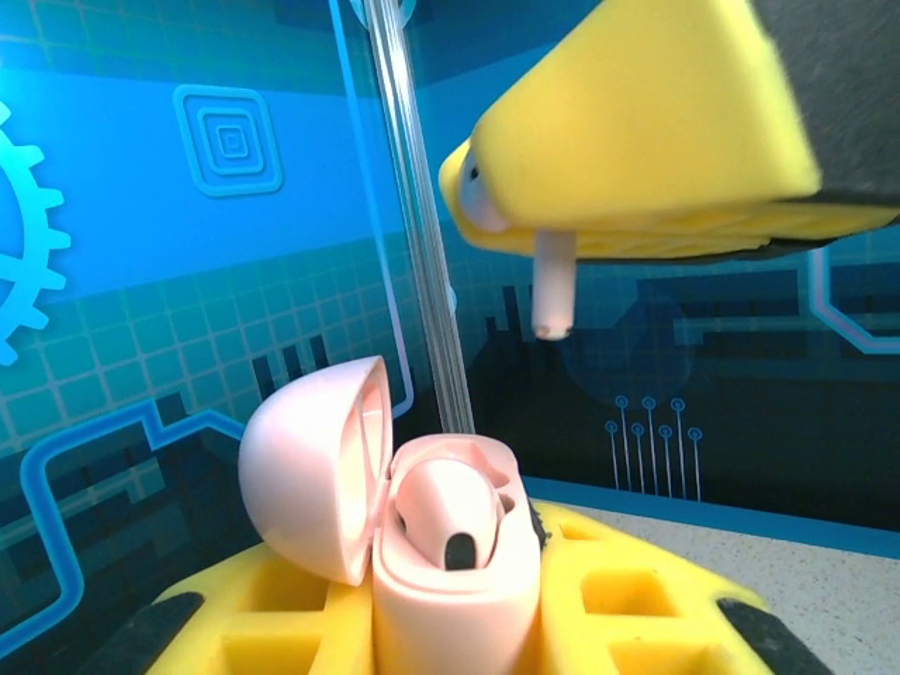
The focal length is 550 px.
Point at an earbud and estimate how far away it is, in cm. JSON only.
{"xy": [447, 502], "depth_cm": 6.9}
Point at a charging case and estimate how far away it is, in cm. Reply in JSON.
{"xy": [319, 471], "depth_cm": 6.5}
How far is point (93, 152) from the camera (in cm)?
49.2
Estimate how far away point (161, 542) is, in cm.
53.0
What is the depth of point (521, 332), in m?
0.804
